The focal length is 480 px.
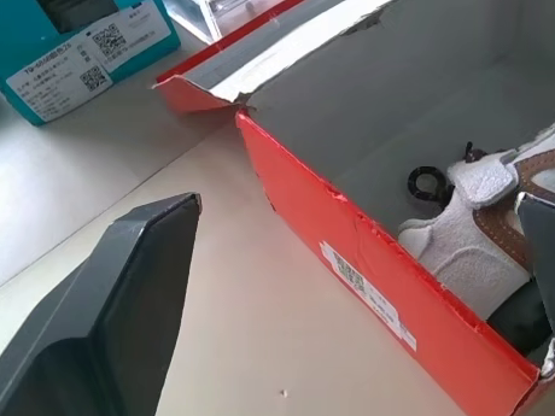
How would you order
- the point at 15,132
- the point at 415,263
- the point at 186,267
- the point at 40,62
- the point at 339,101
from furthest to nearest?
the point at 15,132
the point at 40,62
the point at 339,101
the point at 415,263
the point at 186,267

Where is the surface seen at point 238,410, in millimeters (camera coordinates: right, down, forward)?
(-18, 94, 225)

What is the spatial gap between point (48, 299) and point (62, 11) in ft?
1.046

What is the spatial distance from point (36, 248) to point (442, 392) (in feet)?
0.831

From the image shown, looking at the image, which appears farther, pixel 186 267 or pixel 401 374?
pixel 401 374

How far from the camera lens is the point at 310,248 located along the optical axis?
0.259 meters

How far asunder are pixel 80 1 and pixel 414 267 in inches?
11.82

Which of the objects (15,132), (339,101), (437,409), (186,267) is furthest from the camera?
(15,132)

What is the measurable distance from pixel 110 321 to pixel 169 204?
3.1cm

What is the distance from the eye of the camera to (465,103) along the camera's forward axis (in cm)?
28.7

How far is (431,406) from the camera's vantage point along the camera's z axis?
0.667ft

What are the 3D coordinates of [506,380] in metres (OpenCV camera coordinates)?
(0.067, 0.051, 0.136)

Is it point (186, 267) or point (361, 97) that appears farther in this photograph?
point (361, 97)

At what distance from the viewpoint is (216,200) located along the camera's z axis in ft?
0.979

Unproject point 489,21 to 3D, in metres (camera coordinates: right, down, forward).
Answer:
(0.131, -0.116, 0.279)

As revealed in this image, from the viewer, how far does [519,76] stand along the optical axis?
0.289m

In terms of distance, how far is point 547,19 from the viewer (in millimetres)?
270

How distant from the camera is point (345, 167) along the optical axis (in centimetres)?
27.9

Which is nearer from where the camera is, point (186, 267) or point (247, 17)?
point (186, 267)

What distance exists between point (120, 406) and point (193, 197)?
4.5cm

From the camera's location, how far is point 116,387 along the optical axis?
0.226ft

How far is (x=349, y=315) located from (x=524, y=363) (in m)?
0.119

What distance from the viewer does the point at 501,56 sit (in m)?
0.301
